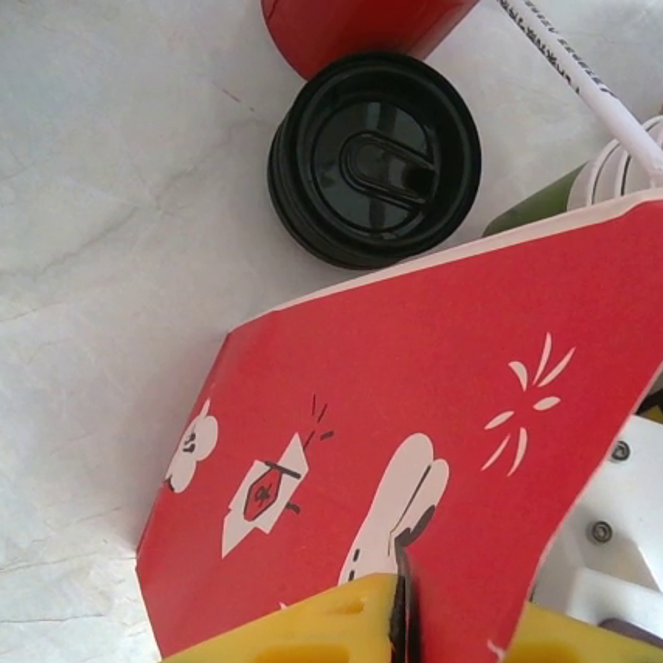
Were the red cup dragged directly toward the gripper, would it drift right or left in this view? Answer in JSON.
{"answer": "right"}
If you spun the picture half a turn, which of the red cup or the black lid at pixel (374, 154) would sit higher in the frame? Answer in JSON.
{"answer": "the black lid"}
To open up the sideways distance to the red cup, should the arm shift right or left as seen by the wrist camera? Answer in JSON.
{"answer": "right"}
